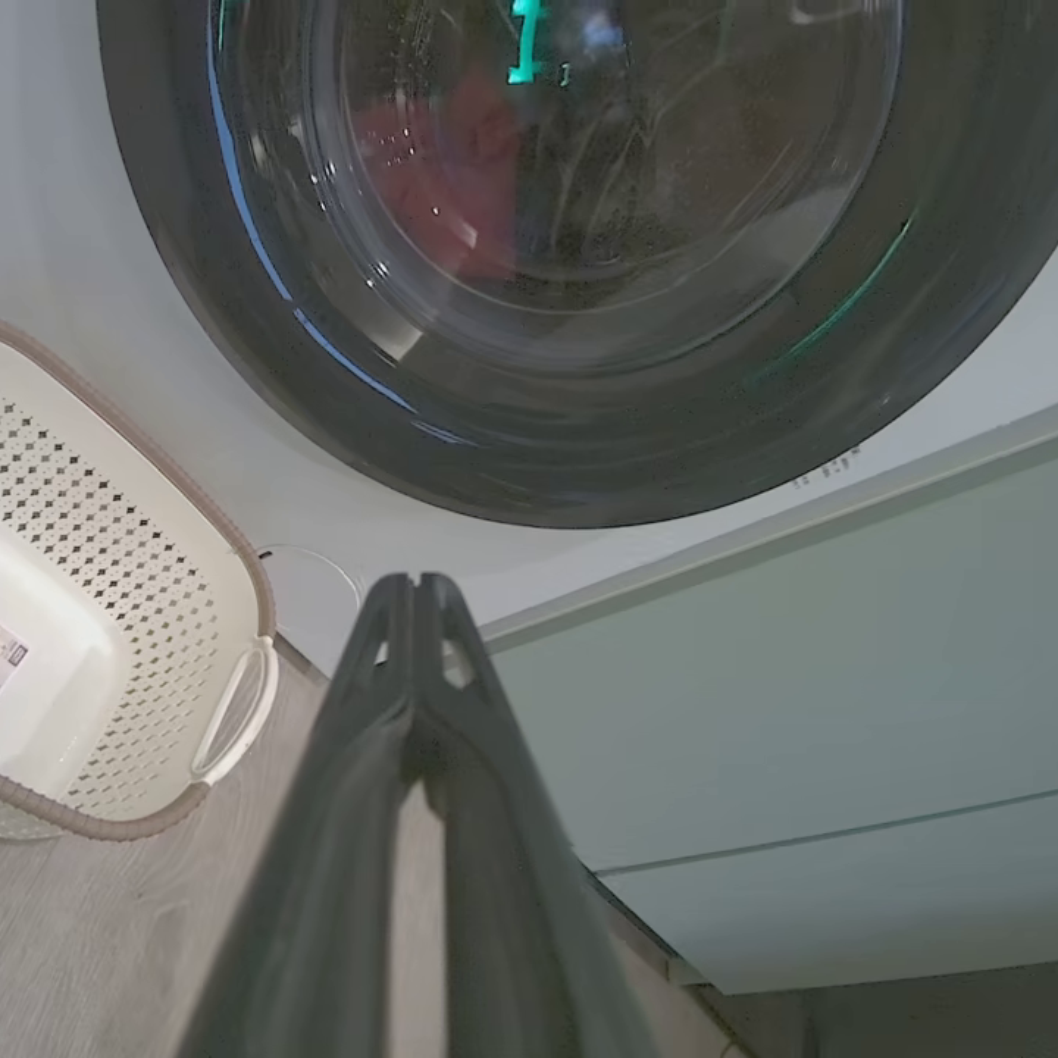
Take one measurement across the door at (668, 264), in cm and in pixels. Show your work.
Real size ≈ 46.4 cm
Opposite edges: (168, 264), (1042, 264)
Apparent size = 1042 - 168 = 874 px
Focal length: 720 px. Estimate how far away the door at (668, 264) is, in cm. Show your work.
Depth = focal length · real size / apparent size = 720 · 46.4 / 874 = 38.2 cm
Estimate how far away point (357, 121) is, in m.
0.410
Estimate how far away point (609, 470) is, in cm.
46.1
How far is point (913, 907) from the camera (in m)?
0.804
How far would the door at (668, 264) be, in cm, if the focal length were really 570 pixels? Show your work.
Depth = focal length · real size / apparent size = 570 · 46.4 / 874 = 30.3 cm
